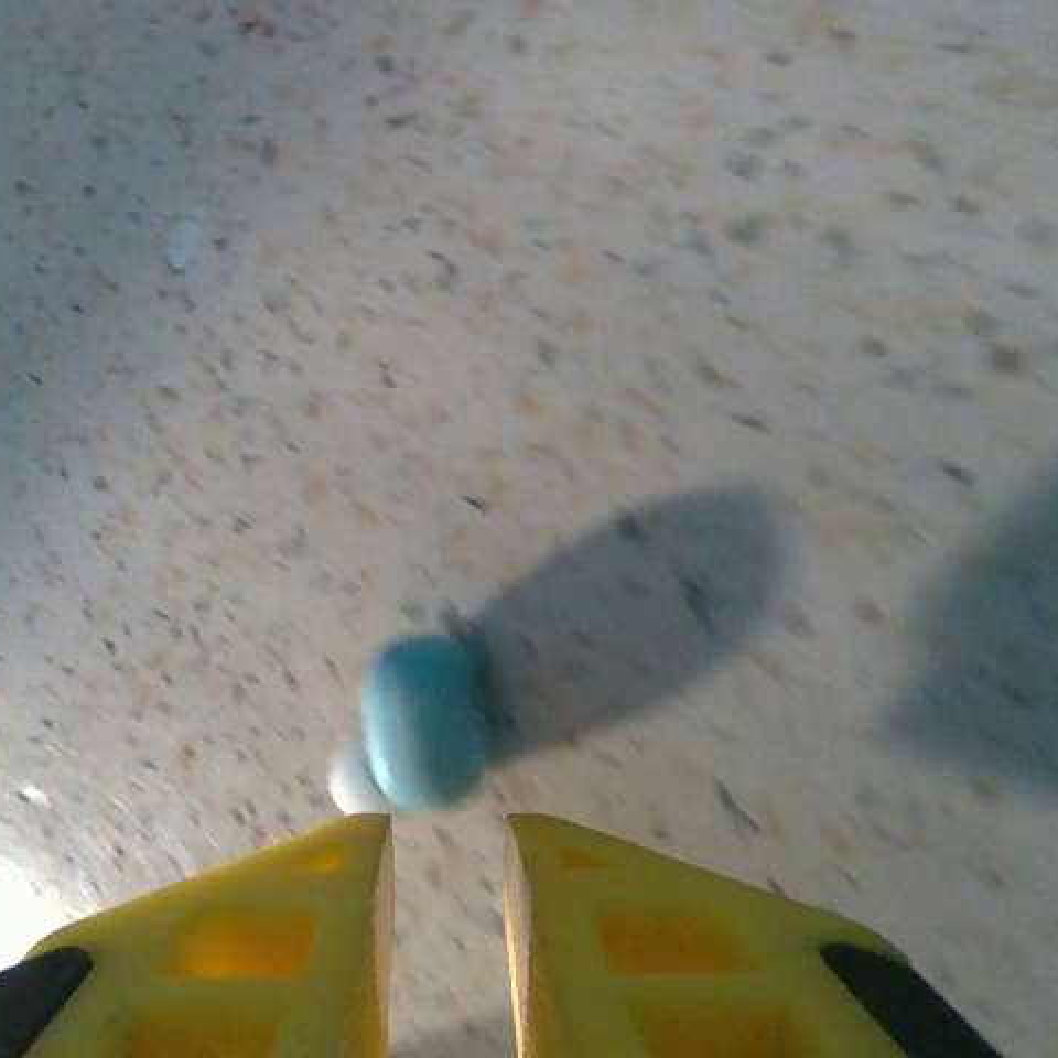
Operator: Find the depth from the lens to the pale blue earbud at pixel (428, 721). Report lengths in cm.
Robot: 10.3 centimetres
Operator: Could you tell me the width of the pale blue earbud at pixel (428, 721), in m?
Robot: 0.016 metres
